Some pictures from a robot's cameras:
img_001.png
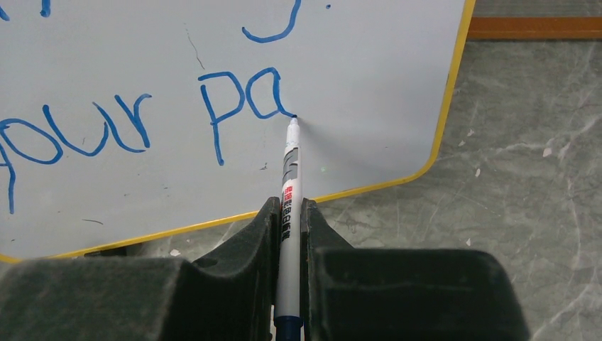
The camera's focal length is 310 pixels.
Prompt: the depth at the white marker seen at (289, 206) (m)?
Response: 0.137

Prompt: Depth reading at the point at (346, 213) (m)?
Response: 0.282

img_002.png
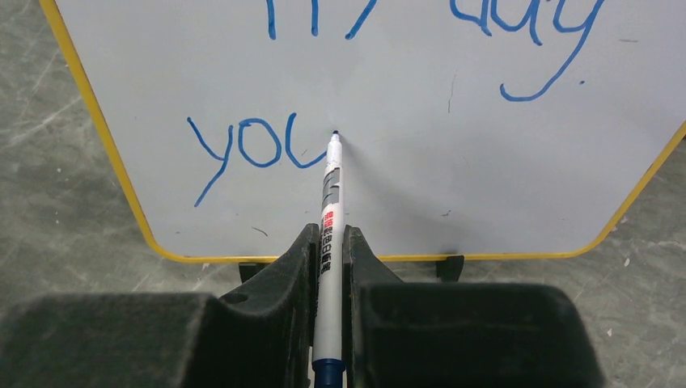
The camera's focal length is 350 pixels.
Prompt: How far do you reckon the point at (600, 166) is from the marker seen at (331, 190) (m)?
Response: 0.190

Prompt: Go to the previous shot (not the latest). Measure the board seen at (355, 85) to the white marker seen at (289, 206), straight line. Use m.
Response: 0.096

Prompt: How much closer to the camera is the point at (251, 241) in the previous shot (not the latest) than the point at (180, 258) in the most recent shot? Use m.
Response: 0.165

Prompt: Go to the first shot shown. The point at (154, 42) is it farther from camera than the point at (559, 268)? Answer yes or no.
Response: no

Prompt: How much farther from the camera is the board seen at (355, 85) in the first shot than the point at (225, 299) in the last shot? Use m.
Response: 0.114

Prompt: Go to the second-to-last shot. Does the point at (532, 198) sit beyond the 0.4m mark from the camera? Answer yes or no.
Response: no

